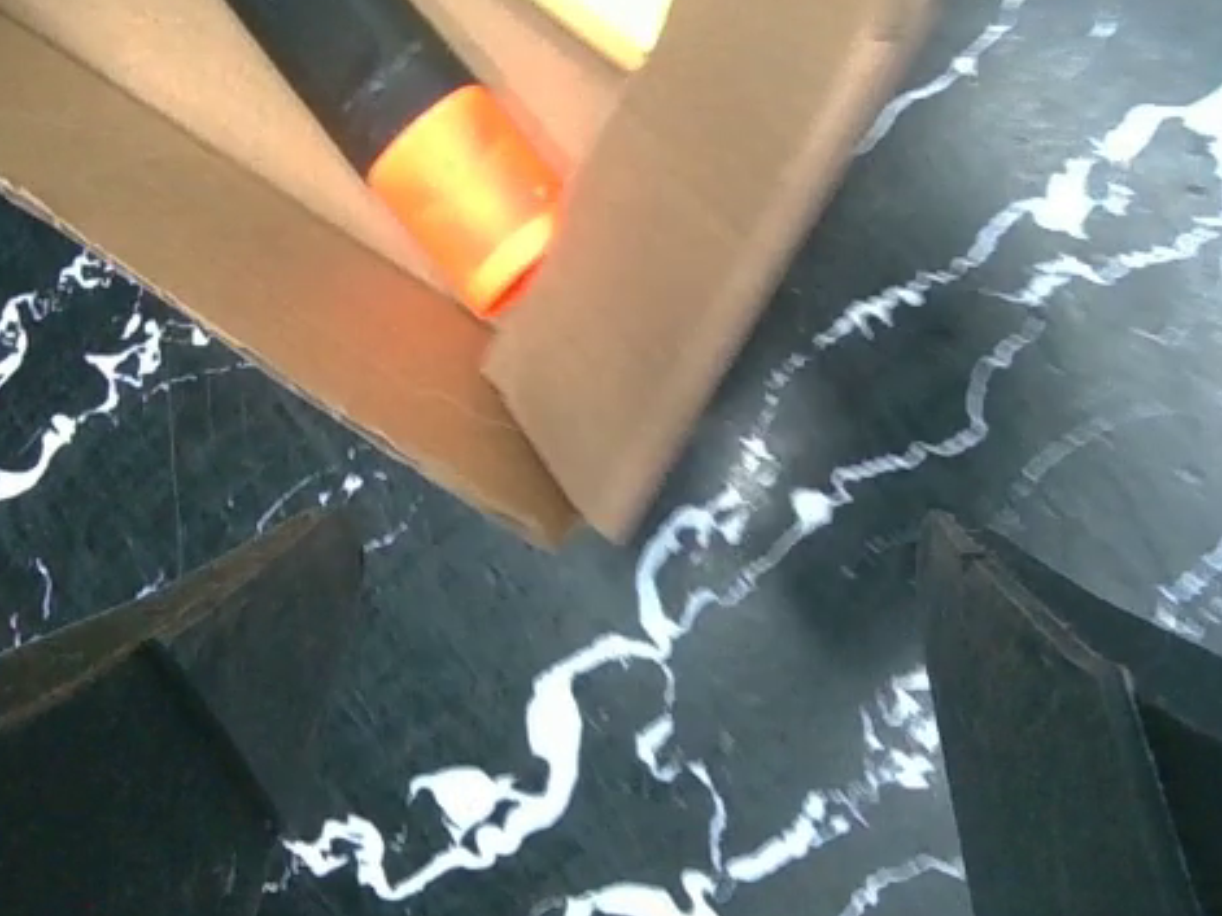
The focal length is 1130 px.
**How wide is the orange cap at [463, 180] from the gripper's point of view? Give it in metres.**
Probably around 0.033 metres.

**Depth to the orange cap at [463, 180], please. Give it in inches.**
Approximately 7.8 inches.

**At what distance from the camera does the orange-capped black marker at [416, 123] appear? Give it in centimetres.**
Somewhere near 19.8 centimetres.

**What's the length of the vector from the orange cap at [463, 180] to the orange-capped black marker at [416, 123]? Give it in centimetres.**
Best guess: 1.3 centimetres.

